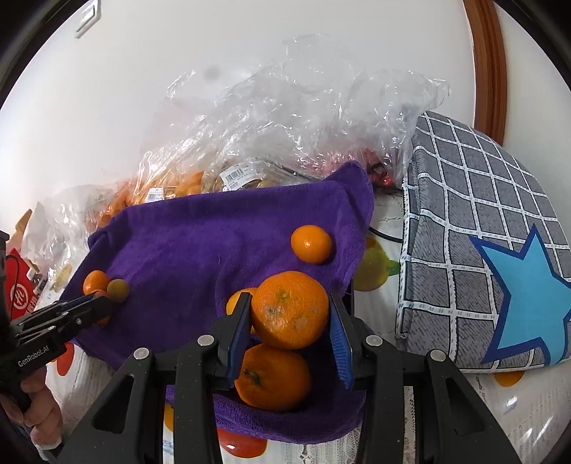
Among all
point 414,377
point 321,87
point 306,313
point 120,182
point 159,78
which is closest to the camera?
point 414,377

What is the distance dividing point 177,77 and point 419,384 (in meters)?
0.48

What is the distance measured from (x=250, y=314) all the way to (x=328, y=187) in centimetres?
15.6

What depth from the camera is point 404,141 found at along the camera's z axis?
0.18 meters

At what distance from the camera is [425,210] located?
159 millimetres

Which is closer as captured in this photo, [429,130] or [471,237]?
[471,237]

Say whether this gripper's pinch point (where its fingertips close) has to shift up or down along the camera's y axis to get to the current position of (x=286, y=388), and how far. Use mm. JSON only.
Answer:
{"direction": "down", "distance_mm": 33}

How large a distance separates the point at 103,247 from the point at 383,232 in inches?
14.39

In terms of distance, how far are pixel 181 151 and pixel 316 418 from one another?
38.9 centimetres

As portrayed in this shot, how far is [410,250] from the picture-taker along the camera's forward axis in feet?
0.51

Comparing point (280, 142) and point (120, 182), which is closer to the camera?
point (280, 142)

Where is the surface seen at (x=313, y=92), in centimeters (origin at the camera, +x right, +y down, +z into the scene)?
(2.7, -16.6, 20.2)

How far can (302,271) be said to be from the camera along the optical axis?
0.18 m

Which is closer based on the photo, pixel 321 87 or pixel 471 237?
pixel 471 237

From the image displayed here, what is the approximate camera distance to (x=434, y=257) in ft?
0.49

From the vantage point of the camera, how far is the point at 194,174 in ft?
1.01

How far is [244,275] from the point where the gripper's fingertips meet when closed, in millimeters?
70

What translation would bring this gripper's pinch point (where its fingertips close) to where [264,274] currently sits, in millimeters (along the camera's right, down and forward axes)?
(-22, -10, 57)

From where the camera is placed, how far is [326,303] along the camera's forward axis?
107 mm

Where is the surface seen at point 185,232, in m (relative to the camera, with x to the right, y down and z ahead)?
(-0.130, -0.012, 0.254)

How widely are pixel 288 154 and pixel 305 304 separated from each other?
0.22m

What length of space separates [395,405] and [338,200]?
18.3cm

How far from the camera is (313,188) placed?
0.723ft

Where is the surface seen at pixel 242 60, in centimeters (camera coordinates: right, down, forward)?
(-7.9, -30.3, 26.6)

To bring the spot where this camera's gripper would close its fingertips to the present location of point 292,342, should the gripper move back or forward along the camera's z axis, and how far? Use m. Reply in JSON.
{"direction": "back", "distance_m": 0.032}

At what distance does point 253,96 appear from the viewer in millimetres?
273

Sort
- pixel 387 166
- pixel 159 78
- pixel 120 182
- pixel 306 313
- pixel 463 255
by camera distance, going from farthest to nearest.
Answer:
pixel 120 182
pixel 159 78
pixel 387 166
pixel 463 255
pixel 306 313
